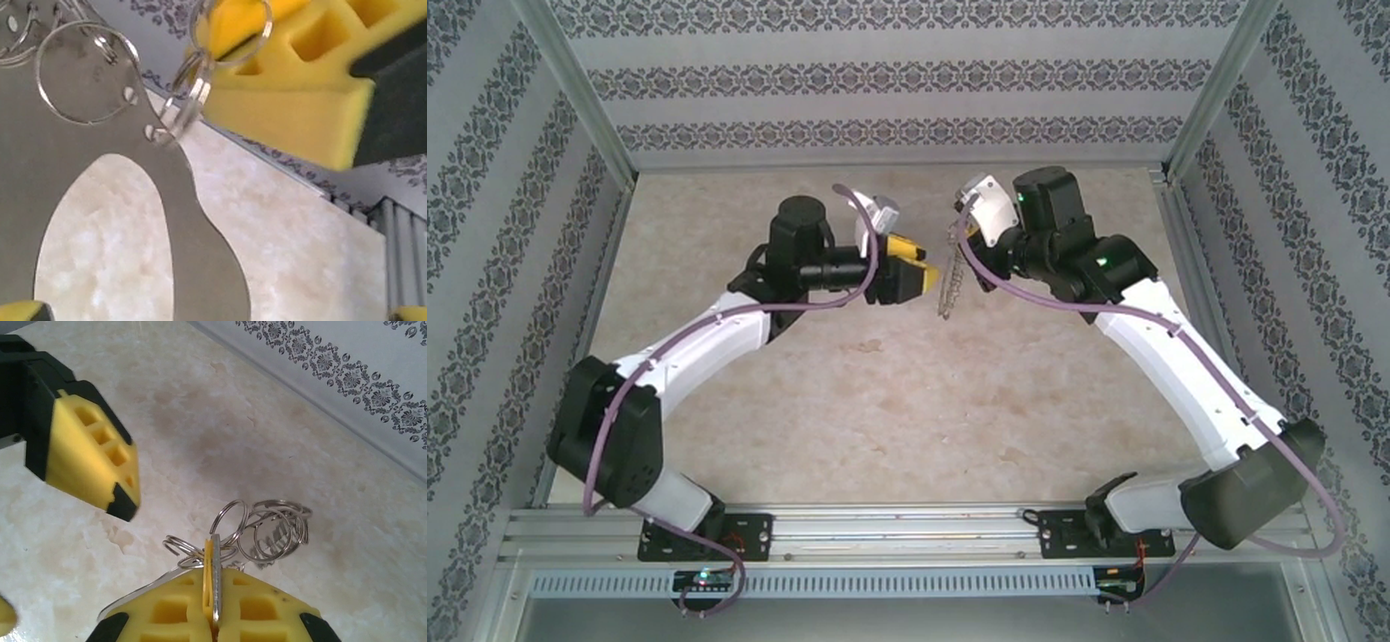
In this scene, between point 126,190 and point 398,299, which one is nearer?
point 126,190

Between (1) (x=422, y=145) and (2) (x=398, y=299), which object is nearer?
(1) (x=422, y=145)

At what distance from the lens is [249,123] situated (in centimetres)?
11.7

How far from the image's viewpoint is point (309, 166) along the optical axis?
72.3cm

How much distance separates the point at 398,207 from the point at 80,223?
473 mm

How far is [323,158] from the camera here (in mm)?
117

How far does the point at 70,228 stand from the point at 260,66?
14.30 inches

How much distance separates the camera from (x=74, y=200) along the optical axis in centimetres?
46.2

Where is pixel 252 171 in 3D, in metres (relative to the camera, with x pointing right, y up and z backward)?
(0.047, -0.013, -0.625)

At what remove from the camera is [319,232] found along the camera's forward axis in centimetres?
60.4

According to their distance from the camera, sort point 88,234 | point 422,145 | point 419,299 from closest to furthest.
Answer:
point 422,145 < point 88,234 < point 419,299

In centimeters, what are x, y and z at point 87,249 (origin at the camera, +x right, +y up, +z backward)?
(-10.5, -7.3, -43.3)

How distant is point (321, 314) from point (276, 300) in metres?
0.051

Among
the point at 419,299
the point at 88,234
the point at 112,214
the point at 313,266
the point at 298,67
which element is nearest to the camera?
the point at 298,67

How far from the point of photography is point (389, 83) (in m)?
0.097

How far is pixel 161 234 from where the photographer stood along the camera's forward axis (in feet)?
1.587

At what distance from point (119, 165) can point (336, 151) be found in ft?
1.402

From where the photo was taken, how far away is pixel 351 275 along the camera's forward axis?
57.5 centimetres

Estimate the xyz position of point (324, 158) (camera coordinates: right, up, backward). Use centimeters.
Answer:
(2.5, 0.1, -11.6)

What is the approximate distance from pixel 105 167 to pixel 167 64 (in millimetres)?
255

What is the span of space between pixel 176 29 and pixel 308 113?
0.609m

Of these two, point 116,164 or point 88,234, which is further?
point 116,164

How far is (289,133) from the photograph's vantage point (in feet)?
0.375
